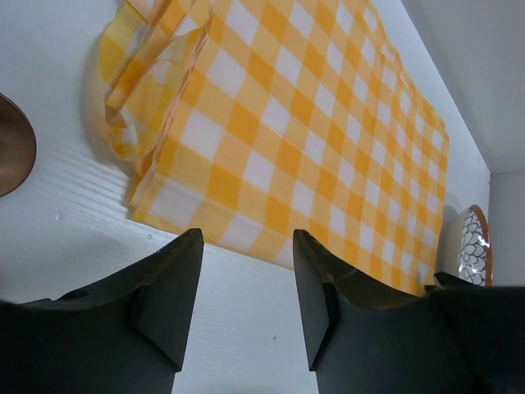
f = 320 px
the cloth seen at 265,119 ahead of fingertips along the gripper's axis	5 inches
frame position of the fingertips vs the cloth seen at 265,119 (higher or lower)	lower
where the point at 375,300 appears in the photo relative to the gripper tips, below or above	below
